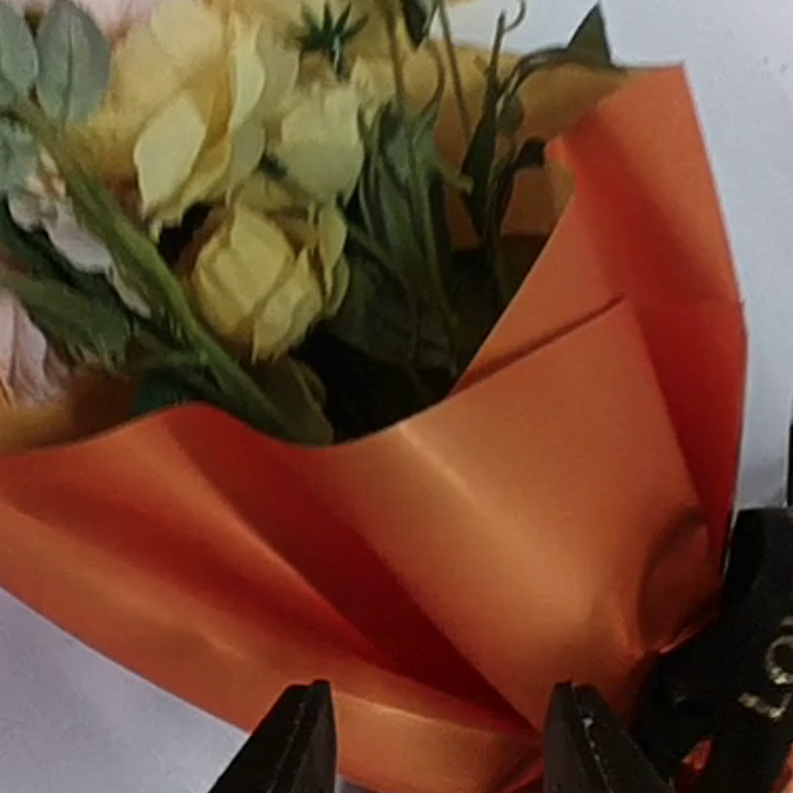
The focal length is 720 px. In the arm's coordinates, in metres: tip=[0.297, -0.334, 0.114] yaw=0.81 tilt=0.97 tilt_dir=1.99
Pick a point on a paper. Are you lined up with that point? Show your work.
Paper: pixel (489, 531)
Going straight down, the gripper lands at: (345, 692)
Error right in the picture: about 0.015 m
Error up in the picture: about 0.031 m
Picture right, in the arm's axes = (cos(yaw), sin(yaw)) = (cos(0.81), sin(0.81)) = (0.689, 0.724)
Picture up, in the arm's axes = (-sin(yaw), cos(yaw)) = (-0.724, 0.689)
Move = error right * picture right + error up * picture up = 0.015 * (0.689, 0.724) + 0.031 * (-0.724, 0.689) = (-0.012, 0.032) m
Target = tip + move = (0.297, -0.334) + (-0.012, 0.032) = (0.285, -0.302) m
Length of the move = sqrt((-0.012)^2 + 0.032^2) = 0.034 m
Lined up (within 0.02 m)? 0.034 >= 0.02, so no
